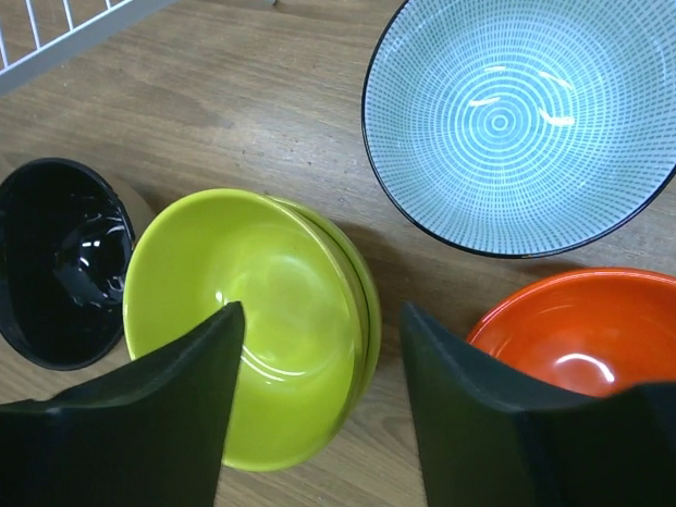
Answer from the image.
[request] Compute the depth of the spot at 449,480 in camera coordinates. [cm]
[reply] 8.1cm from the camera.
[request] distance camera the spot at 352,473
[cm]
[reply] That's 23.7cm.
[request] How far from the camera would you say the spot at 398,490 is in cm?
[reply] Roughly 22.9cm from the viewpoint.
